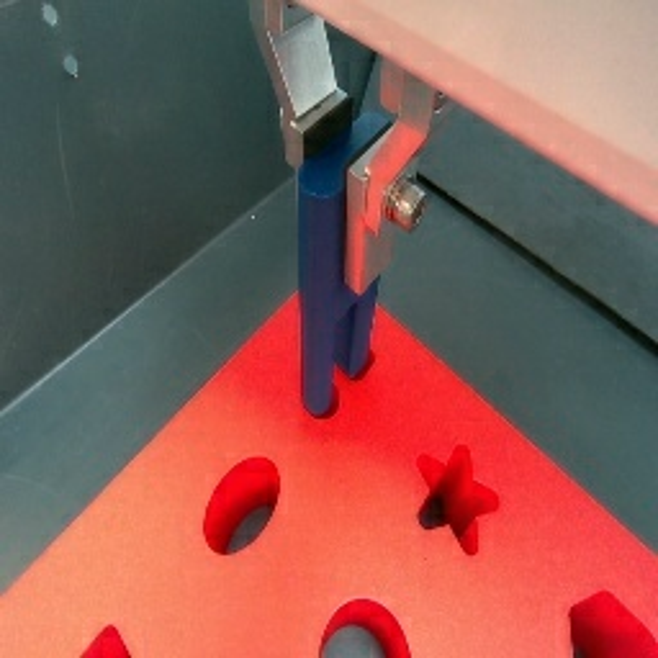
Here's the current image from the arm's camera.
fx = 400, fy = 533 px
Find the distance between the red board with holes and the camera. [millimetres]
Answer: 174 mm
